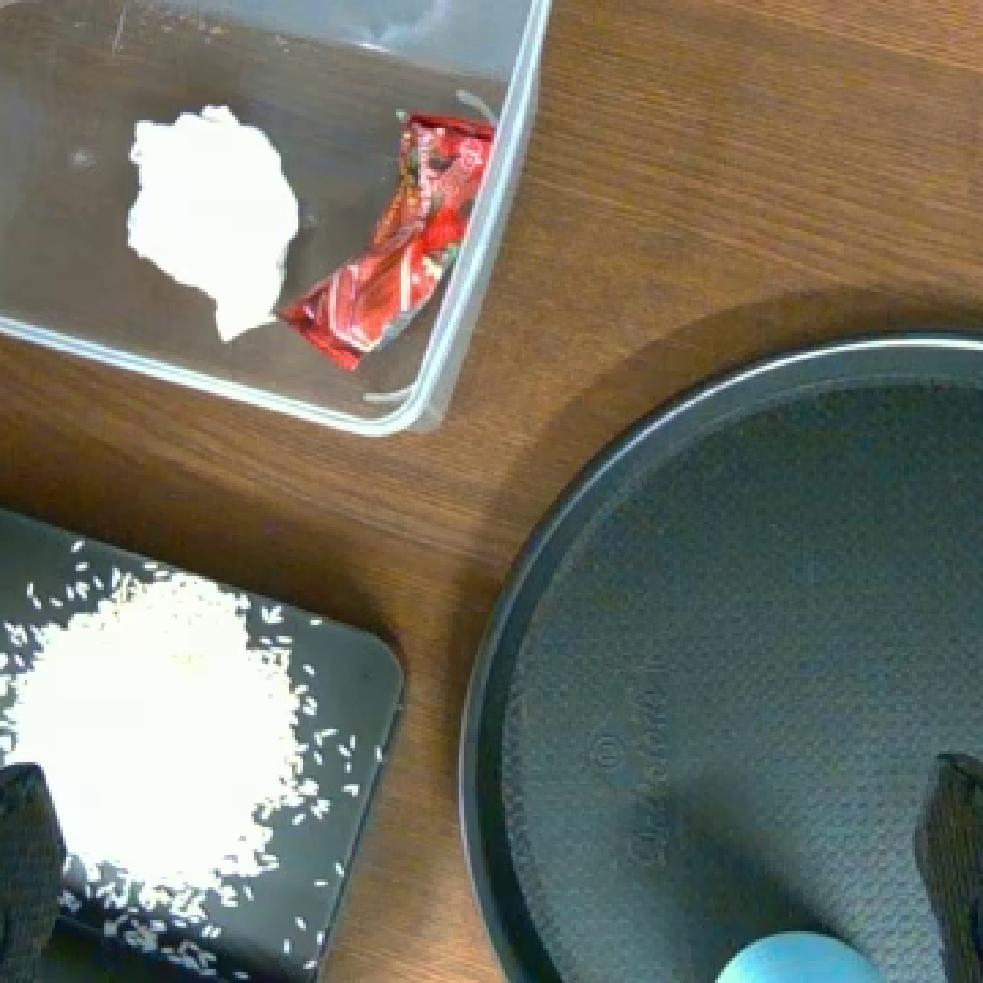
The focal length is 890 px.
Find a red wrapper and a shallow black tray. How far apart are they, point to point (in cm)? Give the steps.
Red wrapper: at (359, 309), depth: about 37.6 cm
Shallow black tray: at (836, 574), depth: about 37.2 cm
Difference across the image: about 23.0 cm
Depth difference = 37.6 - 37.2 = 0.4 cm
Total distance = sqrt(difference across the image^2 + depth difference^2) = sqrt(23.0^2 + 0.4^2) = 23.0 cm
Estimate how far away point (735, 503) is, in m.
0.378
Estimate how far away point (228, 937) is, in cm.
39.1
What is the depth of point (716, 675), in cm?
37.5
